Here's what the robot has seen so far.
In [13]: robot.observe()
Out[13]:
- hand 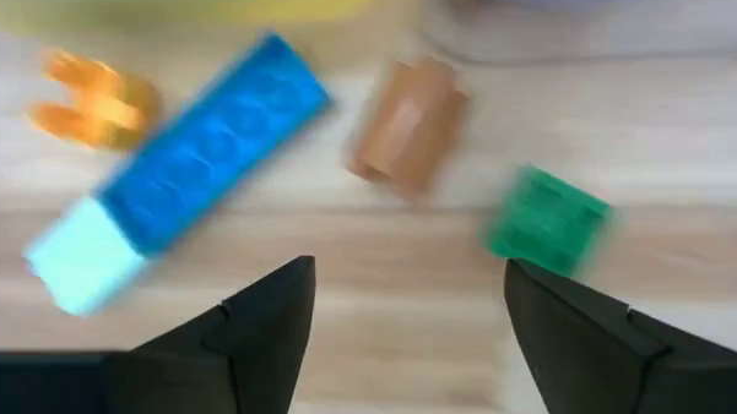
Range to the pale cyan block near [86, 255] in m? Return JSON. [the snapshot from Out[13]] {"estimate_m": 0.159}
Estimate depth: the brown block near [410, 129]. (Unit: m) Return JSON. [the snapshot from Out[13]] {"estimate_m": 0.130}
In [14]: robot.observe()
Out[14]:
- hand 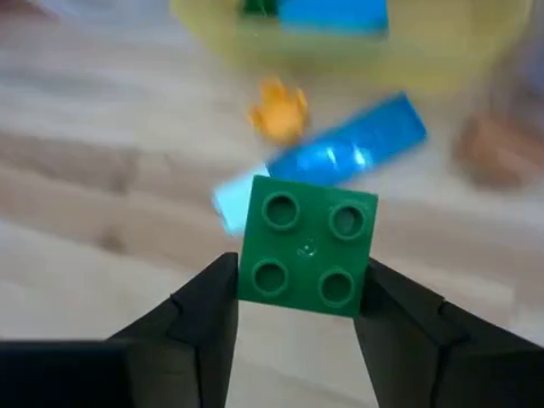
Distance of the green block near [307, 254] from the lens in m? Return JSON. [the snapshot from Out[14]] {"estimate_m": 0.087}
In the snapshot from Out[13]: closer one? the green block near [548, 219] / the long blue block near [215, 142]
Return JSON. {"estimate": "green block"}
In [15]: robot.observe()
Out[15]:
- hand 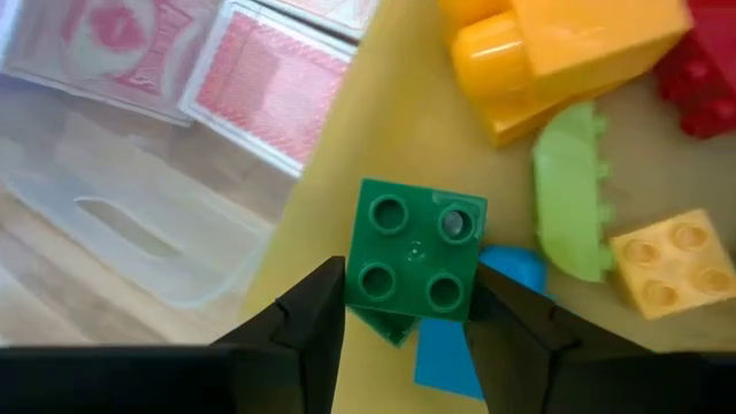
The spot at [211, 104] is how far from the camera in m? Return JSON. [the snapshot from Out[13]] {"estimate_m": 0.151}
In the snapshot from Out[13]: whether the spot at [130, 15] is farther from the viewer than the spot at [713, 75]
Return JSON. {"estimate": true}
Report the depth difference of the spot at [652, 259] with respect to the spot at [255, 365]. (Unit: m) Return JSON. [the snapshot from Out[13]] {"estimate_m": 0.074}
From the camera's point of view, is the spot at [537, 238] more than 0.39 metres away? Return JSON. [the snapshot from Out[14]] {"estimate": false}
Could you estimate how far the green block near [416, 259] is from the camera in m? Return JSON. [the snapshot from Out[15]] {"estimate_m": 0.087}
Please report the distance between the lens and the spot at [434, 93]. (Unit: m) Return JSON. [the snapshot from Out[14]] {"estimate_m": 0.234}
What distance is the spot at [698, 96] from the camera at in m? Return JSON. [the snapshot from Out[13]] {"estimate_m": 0.137}
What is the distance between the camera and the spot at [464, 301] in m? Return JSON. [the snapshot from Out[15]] {"estimate_m": 0.088}
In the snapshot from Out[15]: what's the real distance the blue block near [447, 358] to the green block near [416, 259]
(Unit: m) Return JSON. {"estimate_m": 0.074}
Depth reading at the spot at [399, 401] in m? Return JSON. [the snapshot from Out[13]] {"estimate_m": 0.156}
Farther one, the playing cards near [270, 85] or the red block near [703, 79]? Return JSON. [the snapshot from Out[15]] {"estimate": "playing cards"}
